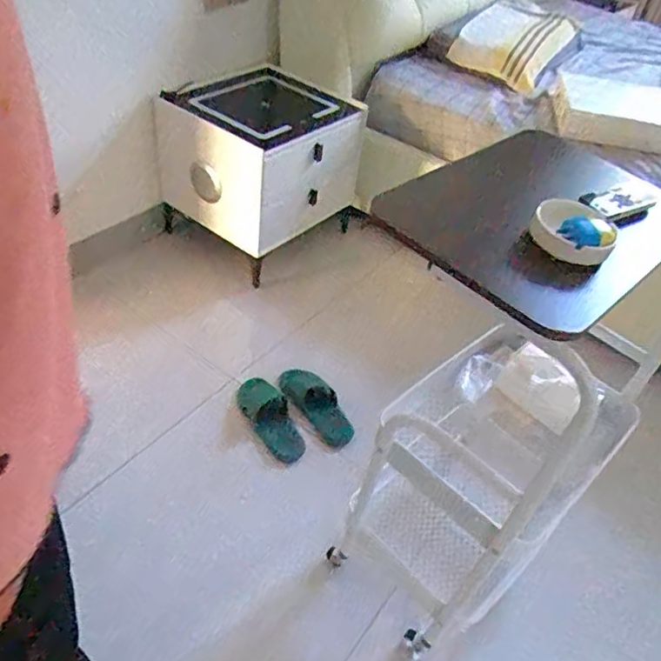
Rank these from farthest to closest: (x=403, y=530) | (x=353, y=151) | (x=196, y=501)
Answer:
(x=353, y=151) → (x=196, y=501) → (x=403, y=530)

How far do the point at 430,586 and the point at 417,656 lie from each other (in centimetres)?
12.2

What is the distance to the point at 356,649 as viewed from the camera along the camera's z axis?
3.558 feet

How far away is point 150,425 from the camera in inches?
56.63

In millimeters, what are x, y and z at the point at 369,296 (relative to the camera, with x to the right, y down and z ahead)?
(120, -106, 1836)

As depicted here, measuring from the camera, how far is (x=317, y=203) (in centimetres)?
183.3

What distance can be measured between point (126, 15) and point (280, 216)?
62.7 centimetres

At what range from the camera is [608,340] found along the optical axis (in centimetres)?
104.3

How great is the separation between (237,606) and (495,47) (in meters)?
1.71

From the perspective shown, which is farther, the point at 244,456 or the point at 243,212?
the point at 243,212

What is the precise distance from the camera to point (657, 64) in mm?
2256

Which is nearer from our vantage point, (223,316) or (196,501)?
(196,501)

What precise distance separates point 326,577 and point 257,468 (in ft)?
1.02

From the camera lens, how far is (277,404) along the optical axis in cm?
149.2

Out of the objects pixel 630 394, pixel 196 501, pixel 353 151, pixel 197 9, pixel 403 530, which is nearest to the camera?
pixel 630 394

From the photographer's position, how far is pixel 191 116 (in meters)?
1.52

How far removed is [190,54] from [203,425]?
0.99 m

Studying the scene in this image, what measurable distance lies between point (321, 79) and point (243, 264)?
711mm

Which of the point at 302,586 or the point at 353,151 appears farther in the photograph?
the point at 353,151

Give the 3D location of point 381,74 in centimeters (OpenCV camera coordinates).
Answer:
(16.2, -81.6, 188.9)

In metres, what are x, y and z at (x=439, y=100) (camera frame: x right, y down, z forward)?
(0.338, -0.712, 1.835)

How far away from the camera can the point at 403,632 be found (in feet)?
3.59

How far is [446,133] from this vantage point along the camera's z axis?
183.5 cm
